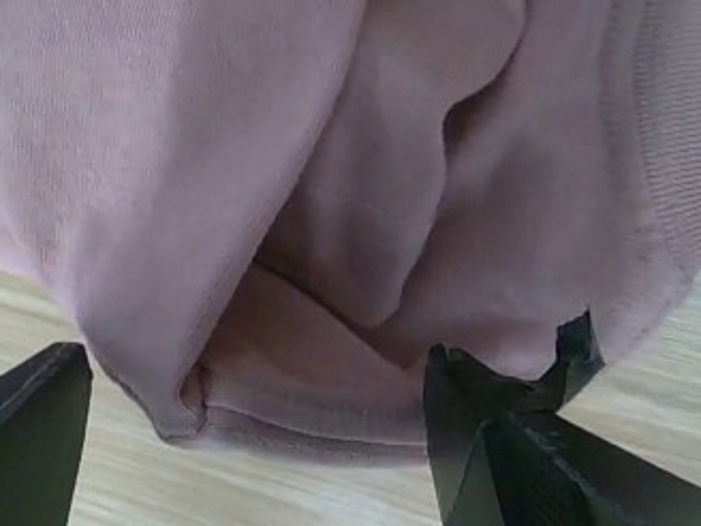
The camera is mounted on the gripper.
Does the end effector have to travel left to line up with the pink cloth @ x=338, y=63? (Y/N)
N
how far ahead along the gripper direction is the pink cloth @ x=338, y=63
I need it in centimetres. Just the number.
3.6
